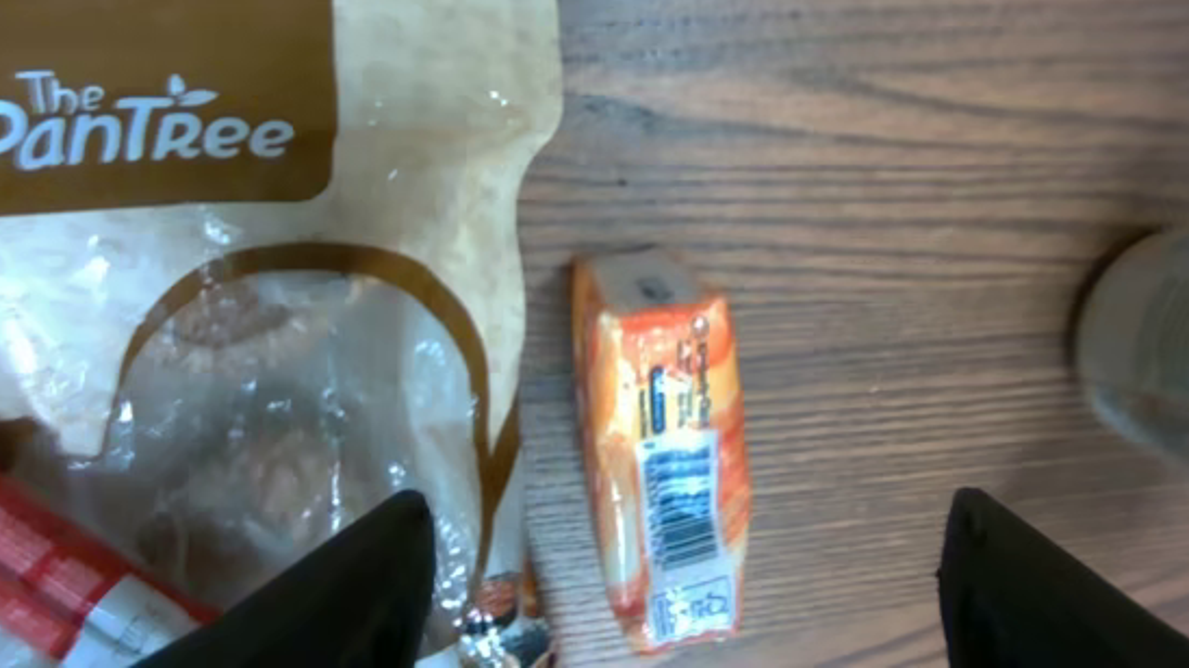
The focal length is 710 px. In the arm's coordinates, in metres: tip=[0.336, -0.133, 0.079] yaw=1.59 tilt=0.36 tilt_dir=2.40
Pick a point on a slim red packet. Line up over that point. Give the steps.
Slim red packet: pixel (654, 322)
Spot straight below the gripper: (624, 429)
Offset right in the picture ≈ 0.005 m
Offset up in the picture ≈ 0.020 m
Picture right, in the arm's axes = (cos(yaw), sin(yaw)) = (cos(1.59), sin(1.59)) = (-0.019, 1.000)
Picture up, in the arm's axes = (-sin(yaw), cos(yaw)) = (-1.000, -0.019)
Move = offset right * picture right + offset up * picture up = 0.005 * (-0.019, 1.000) + 0.020 * (-1.000, -0.019) = (-0.020, 0.005) m
Goal = tip + move = (0.336, -0.133) + (-0.020, 0.005) = (0.316, -0.128) m
Length of the move = sqrt((-0.020)^2 + 0.005^2) = 0.021 m
Lined up already (within 0.02 m)? 0.021 >= 0.02, so no
